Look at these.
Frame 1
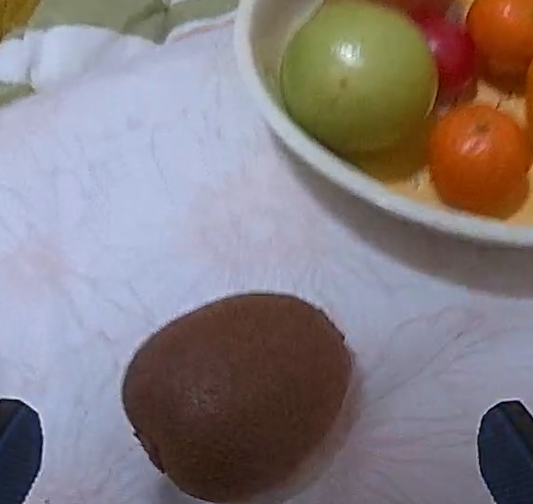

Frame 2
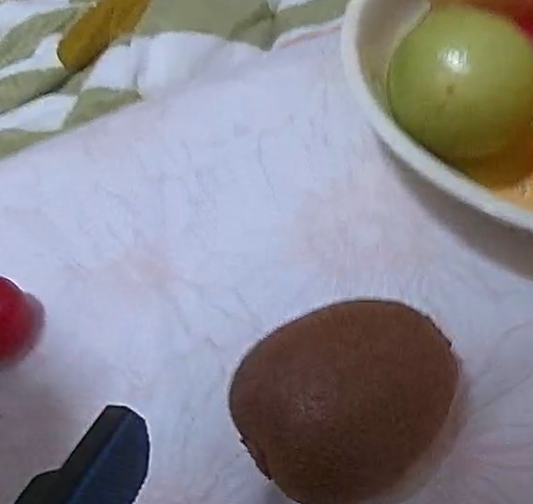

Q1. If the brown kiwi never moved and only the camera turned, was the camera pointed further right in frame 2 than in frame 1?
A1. no

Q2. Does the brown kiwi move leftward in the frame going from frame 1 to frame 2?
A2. no

